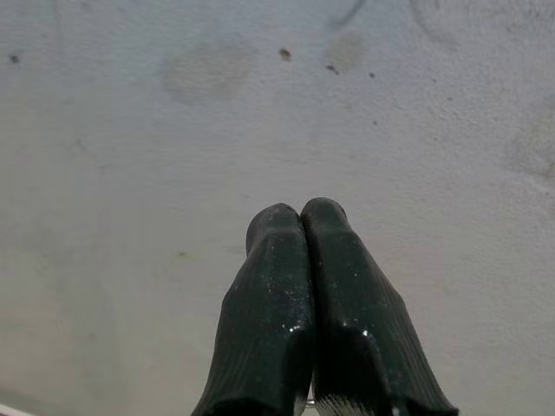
How far from the camera would you say the spot at pixel (79,194) is? Report lengths in mm.

~369 mm

what depth is the spot at pixel (486,315) at
Report lengths in mm.

~309 mm

Straight-line distance, the spot at pixel (79,194) to the spot at pixel (102,16)? Report lengths in mm.

~183 mm

